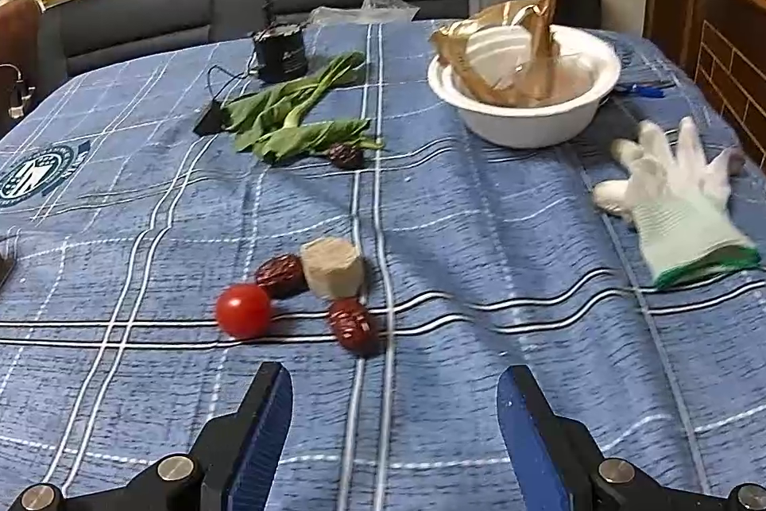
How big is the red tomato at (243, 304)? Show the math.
Real span ~ 2.8 cm
Edges: (243, 283), (243, 339)
Apparent span = 339 - 283 = 56 px
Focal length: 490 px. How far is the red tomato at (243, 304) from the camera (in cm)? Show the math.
Depth = focal length * real span / apparent span = 490 * 2.8 / 56 = 24.5 cm
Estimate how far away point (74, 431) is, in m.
0.201
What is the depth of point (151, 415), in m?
0.210
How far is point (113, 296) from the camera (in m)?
0.275
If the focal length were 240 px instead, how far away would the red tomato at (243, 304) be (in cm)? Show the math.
Depth = focal length * real span / apparent span = 240 * 2.8 / 56 = 12.0 cm
